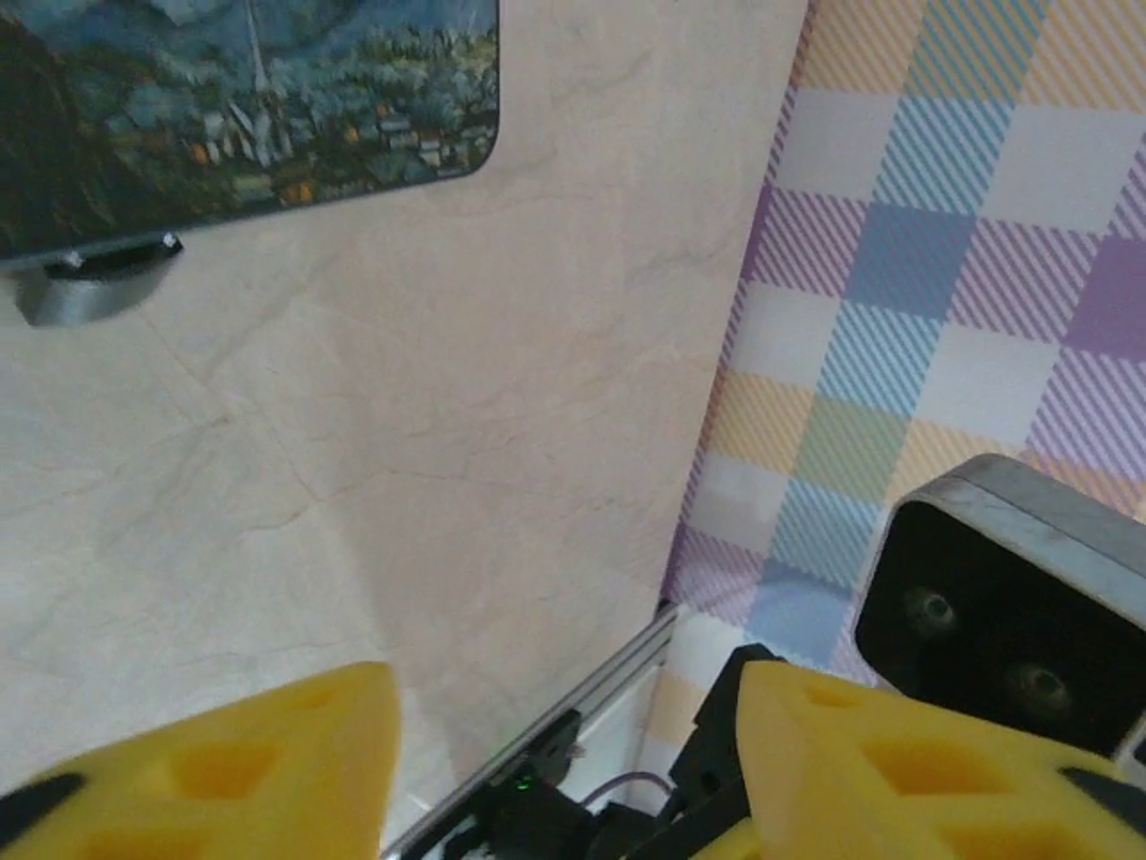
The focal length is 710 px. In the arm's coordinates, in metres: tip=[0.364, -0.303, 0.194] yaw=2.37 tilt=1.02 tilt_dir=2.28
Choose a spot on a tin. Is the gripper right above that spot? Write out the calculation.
Tin: at (251, 90)
Going straight down, the gripper lands: left of the image
Error right in the image ≈ 0.041 m
Error up in the image ≈ 0.067 m
Image right, in the arm's axes = (cos(yaw), sin(yaw)) = (cos(2.37), sin(2.37)) = (-0.717, 0.697)
Image up, in the arm's axes = (-sin(yaw), cos(yaw)) = (-0.697, -0.717)
Move = error right * image right + error up * image up = 0.041 * (-0.717, 0.697) + 0.067 * (-0.697, -0.717) = (-0.076, -0.019) m
Target = tip + move = (0.364, -0.303) + (-0.076, -0.019) = (0.288, -0.322) m
Length of the move = sqrt((-0.076)^2 + (-0.019)^2) = 0.078 m
Lined up (within 0.02 m)? 0.078 >= 0.02, so no
